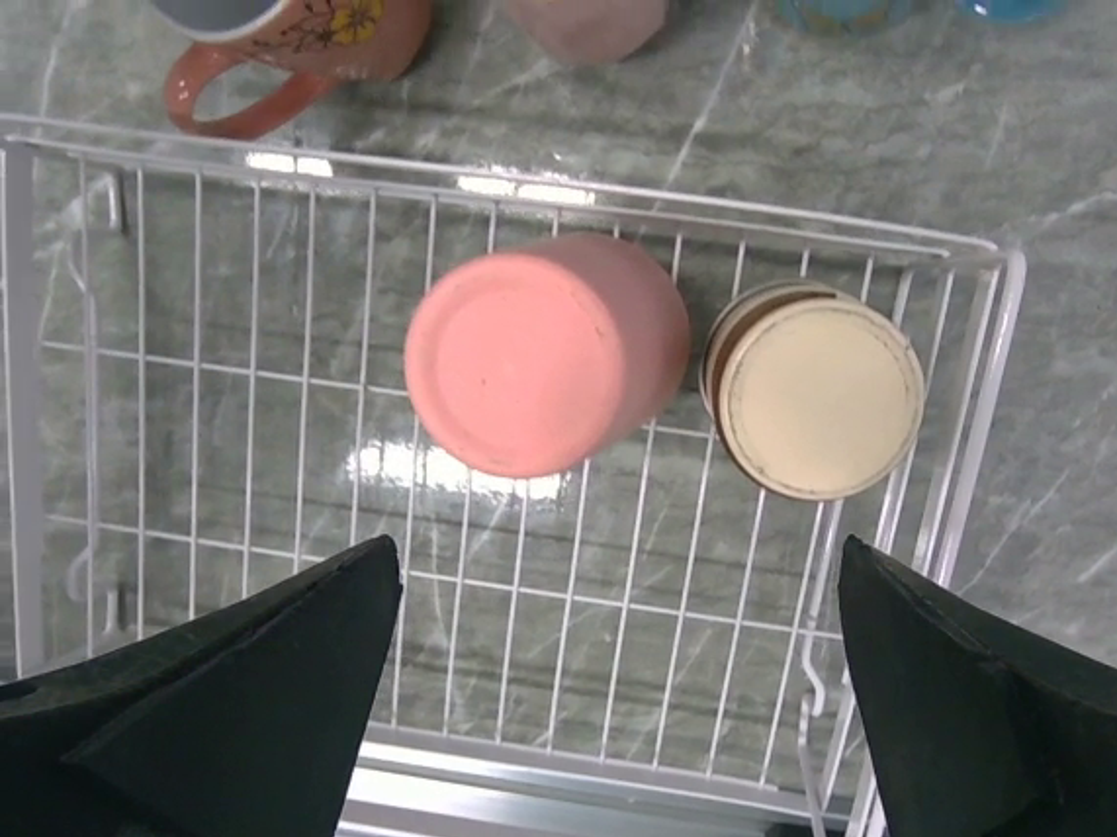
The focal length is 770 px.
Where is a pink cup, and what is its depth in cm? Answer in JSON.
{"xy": [544, 347], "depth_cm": 20.0}
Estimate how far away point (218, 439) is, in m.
0.40
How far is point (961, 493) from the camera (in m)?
0.24
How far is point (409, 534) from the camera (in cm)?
40.4
